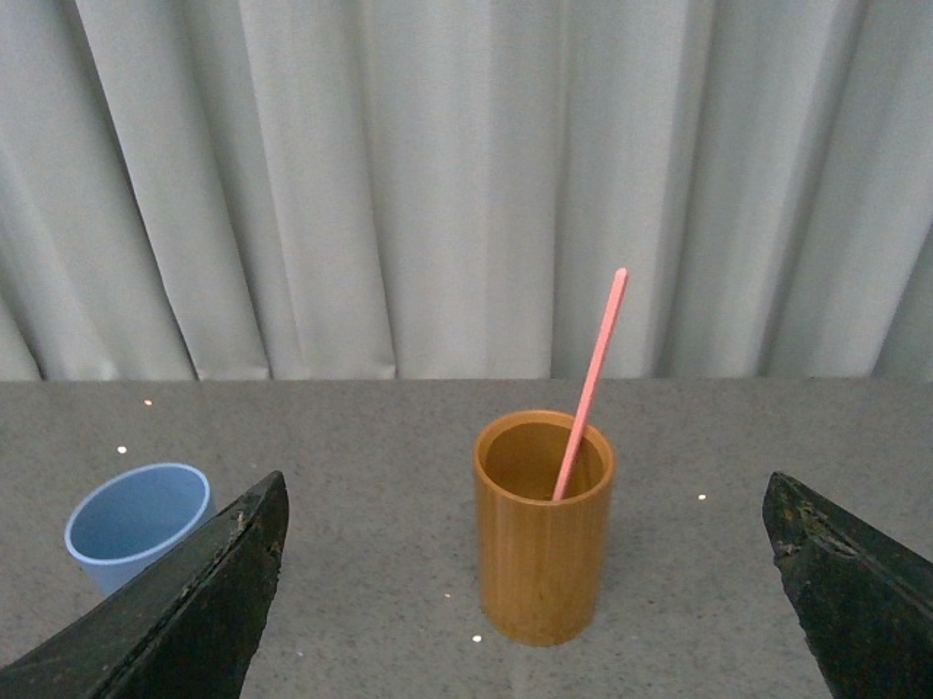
In this camera frame, is the blue cup above or below where the gripper is pointing, i.e. should it move up or down?
down

Quick check: fingertips to the blue cup, along the approach axis, how far?
around 182 mm

Please report the left/right offset of the blue cup from the gripper.
left: 207 mm

